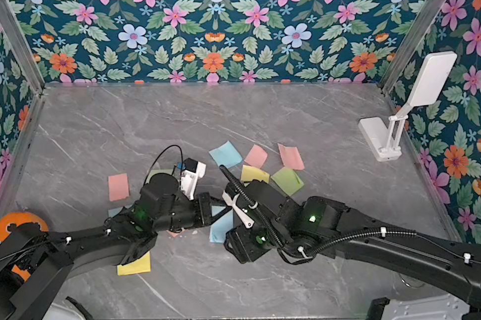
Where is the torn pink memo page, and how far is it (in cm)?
(256, 157), 104.8 cm
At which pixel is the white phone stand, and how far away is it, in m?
(383, 138), 1.020 m
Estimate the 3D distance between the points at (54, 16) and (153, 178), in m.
0.641
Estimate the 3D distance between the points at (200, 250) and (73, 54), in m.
0.720
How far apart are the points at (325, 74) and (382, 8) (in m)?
0.275
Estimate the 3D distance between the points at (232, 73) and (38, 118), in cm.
65.2
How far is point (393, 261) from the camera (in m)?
0.484
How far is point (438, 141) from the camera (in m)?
1.026
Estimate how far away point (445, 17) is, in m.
0.993
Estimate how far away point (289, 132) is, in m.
1.111
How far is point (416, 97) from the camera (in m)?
0.859
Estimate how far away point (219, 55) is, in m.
1.179
